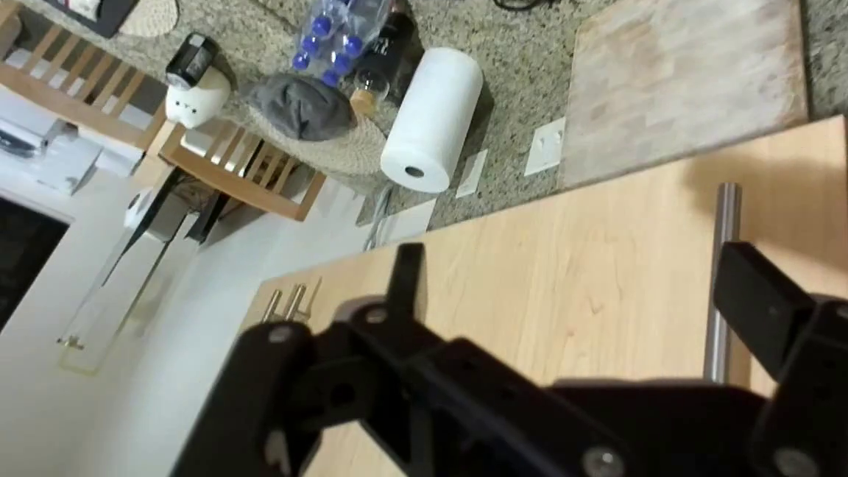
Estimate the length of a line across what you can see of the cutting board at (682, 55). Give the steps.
Actual size ≈ 37.9 cm
Opposite edges: (570, 87), (800, 23)
Apparent size = √((800 - 570)² + (87 - 23)²) = 239 px
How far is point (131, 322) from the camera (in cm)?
385.7
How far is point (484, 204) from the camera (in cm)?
113.4
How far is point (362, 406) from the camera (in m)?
0.115
